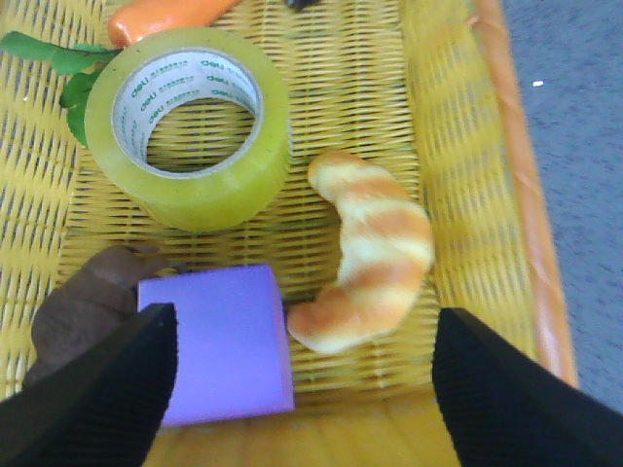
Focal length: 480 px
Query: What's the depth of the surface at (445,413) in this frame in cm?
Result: 11.1
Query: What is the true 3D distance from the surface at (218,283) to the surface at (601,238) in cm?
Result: 23.0
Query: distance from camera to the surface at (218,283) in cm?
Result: 21.9
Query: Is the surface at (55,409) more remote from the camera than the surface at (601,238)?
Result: No.
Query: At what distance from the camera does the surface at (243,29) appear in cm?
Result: 33.4
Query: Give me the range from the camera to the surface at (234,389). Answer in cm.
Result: 20.0
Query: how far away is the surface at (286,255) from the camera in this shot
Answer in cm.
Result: 28.4
